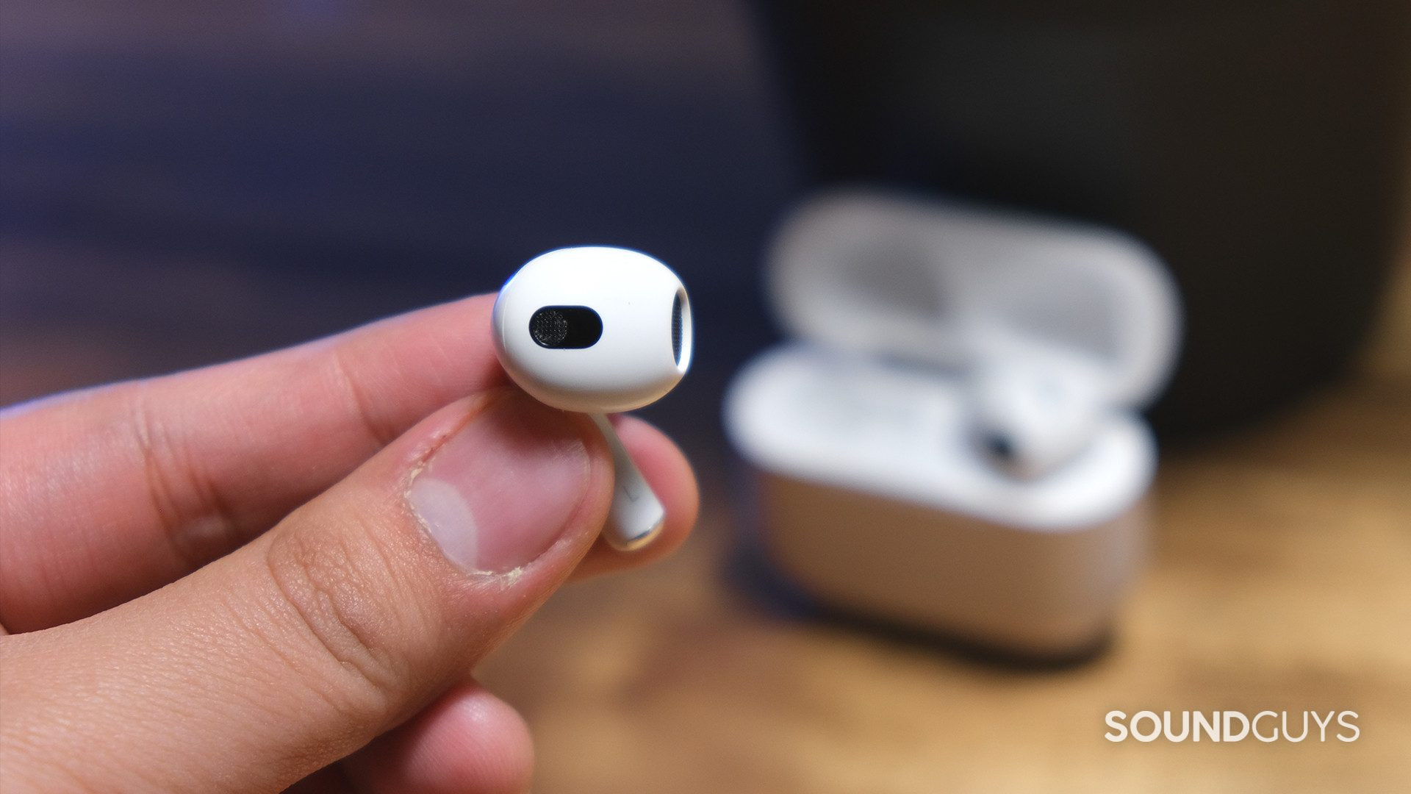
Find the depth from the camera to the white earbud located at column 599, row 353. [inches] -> 5 inches
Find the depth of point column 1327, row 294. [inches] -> 9 inches
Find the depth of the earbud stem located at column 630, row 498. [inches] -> 6 inches
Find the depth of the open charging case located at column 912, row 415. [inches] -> 9 inches
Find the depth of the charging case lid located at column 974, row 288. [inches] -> 9 inches
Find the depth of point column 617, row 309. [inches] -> 5 inches
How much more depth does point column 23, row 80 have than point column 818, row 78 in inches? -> 4 inches
